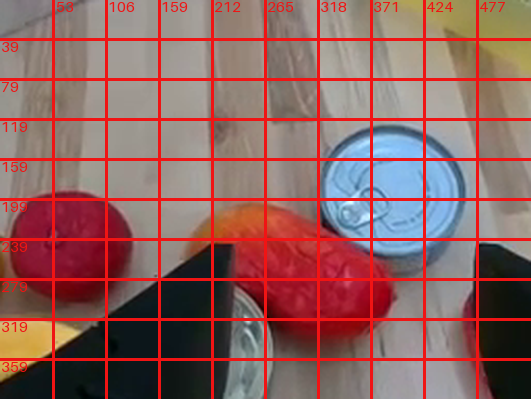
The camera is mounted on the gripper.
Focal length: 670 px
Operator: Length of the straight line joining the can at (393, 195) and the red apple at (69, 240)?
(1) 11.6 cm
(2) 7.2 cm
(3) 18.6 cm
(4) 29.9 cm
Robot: (3) 18.6 cm
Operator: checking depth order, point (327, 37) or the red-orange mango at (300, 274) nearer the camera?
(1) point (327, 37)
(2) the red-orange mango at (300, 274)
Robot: (2) the red-orange mango at (300, 274)
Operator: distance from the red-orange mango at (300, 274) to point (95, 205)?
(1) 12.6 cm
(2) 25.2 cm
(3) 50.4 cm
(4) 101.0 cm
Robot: (1) 12.6 cm
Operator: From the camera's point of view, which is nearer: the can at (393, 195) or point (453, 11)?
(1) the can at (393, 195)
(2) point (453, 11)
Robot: (1) the can at (393, 195)
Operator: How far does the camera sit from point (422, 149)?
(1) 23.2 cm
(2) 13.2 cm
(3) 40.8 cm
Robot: (3) 40.8 cm
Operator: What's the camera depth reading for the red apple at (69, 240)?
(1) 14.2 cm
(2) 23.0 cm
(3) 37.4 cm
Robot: (3) 37.4 cm
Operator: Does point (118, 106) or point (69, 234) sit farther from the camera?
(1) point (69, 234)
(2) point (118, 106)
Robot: (2) point (118, 106)
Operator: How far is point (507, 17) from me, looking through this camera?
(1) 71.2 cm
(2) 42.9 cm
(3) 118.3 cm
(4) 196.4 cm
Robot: (2) 42.9 cm
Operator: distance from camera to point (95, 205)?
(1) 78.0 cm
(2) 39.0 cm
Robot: (2) 39.0 cm
